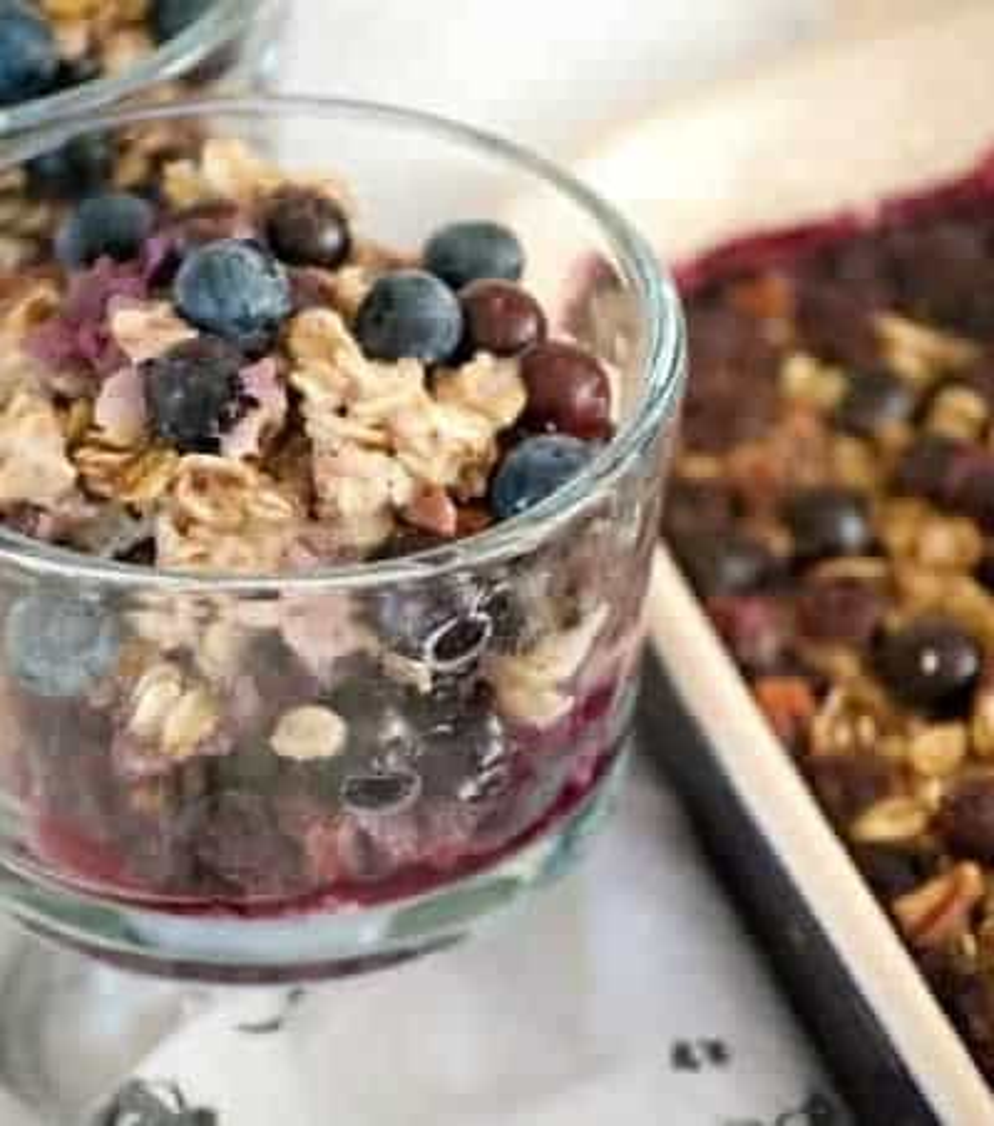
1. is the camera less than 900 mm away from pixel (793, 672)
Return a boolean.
true
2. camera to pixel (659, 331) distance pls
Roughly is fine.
roughly 429 mm
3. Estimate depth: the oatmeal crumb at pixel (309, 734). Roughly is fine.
roughly 403 mm
